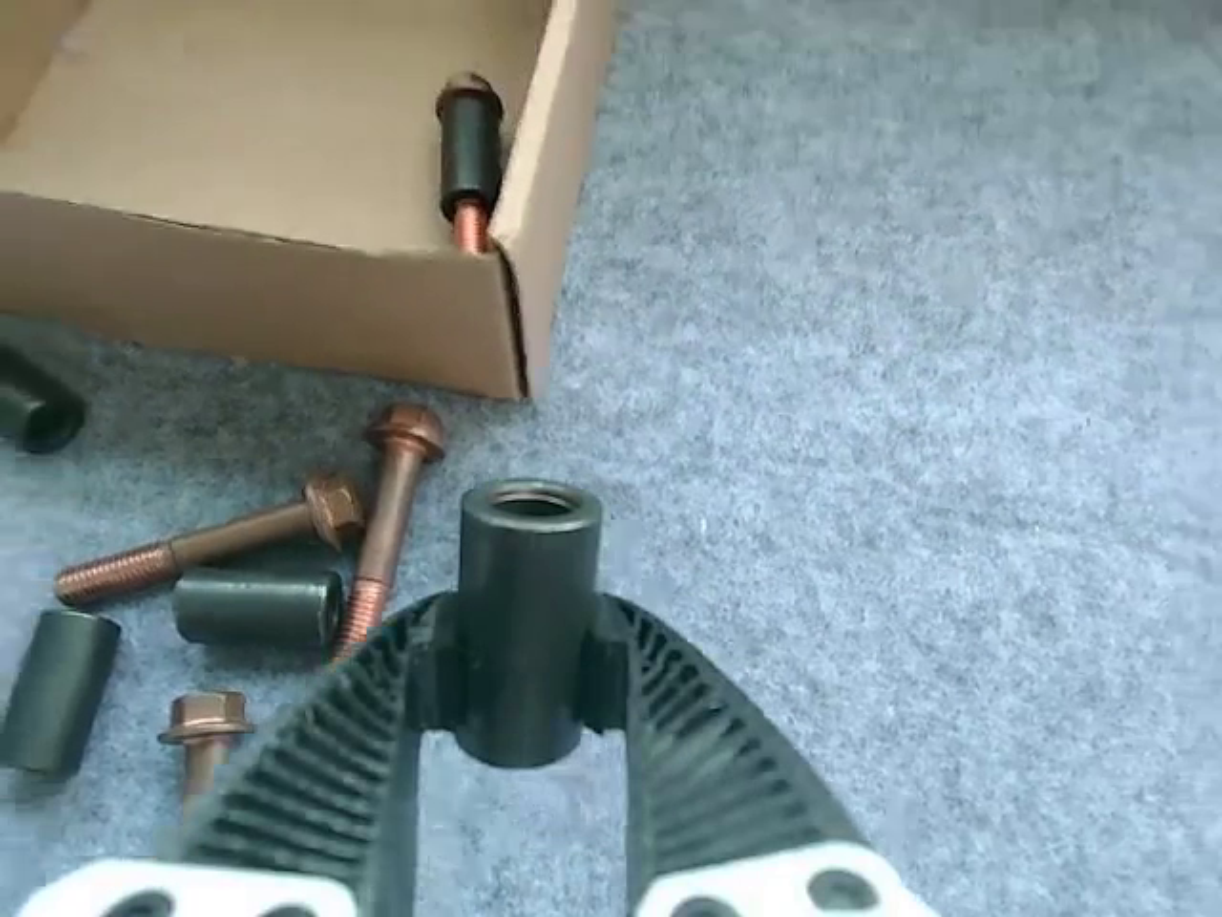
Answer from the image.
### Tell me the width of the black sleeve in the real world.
0.018m

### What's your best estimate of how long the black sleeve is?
0.040m

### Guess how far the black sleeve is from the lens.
0.112m

